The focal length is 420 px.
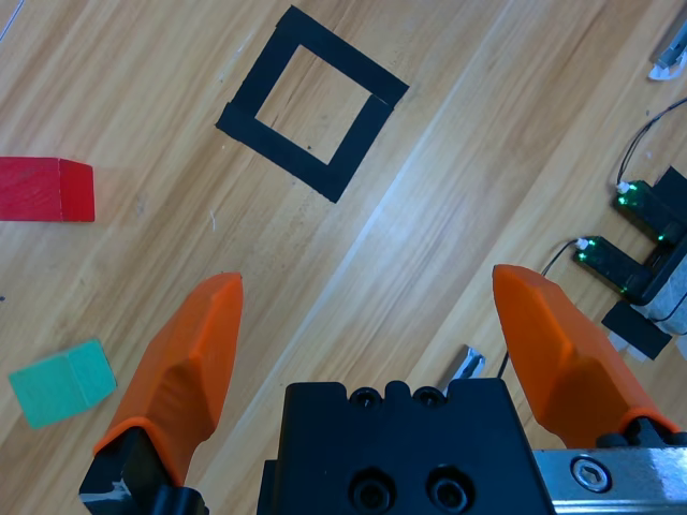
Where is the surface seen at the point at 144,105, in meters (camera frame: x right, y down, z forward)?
(-0.141, -0.111, 0.299)

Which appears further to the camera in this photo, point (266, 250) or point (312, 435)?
point (266, 250)

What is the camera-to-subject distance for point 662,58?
0.314m

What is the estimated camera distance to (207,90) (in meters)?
0.301

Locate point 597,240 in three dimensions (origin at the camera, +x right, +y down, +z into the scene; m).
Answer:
(0.191, -0.015, 0.314)

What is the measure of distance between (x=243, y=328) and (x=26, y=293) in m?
0.159

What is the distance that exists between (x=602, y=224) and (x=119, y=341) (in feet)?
1.241

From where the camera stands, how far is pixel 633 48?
0.316 metres

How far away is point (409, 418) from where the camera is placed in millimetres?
74

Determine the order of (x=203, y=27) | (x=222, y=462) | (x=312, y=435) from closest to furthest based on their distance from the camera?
1. (x=312, y=435)
2. (x=203, y=27)
3. (x=222, y=462)

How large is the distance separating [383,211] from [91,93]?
8.85 inches

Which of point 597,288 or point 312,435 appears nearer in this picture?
point 312,435

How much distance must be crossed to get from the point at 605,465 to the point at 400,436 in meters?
0.034

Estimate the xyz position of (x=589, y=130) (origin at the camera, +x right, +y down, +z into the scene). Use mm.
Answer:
(189, -100, 319)

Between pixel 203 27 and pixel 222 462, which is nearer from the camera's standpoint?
pixel 203 27

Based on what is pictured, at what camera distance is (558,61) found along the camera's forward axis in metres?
0.314

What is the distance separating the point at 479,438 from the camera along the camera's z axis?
0.070 metres

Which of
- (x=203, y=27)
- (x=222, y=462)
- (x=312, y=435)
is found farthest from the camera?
(x=222, y=462)

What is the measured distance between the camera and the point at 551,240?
324 millimetres

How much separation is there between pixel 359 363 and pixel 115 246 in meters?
0.200

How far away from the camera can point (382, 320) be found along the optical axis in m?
0.322

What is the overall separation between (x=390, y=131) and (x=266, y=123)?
9.0cm

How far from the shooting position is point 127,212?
0.304m
